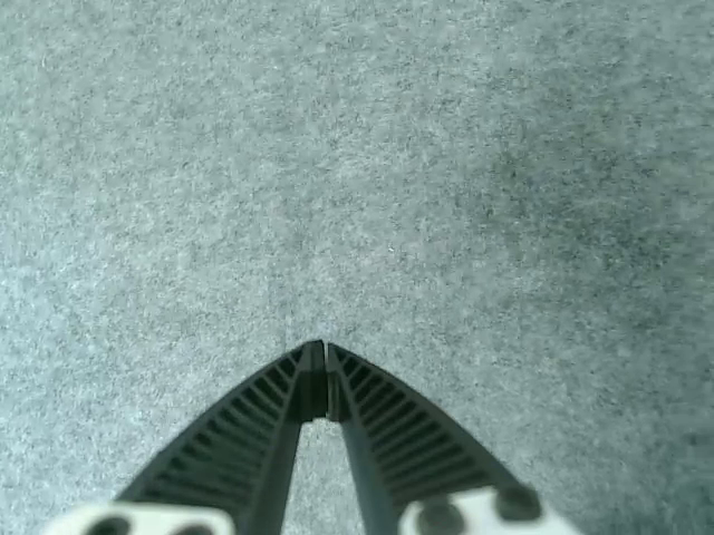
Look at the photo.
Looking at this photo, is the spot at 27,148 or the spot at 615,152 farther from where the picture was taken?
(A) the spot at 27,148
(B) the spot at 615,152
(A)
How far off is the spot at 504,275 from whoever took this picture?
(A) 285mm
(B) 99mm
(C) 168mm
(A)
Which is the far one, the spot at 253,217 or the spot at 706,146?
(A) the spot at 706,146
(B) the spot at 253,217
(B)
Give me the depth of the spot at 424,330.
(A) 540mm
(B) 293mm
(B)
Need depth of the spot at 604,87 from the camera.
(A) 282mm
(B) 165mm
(A)
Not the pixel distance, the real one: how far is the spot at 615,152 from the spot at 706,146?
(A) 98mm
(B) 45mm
(B)
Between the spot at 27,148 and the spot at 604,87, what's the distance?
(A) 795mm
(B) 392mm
(B)
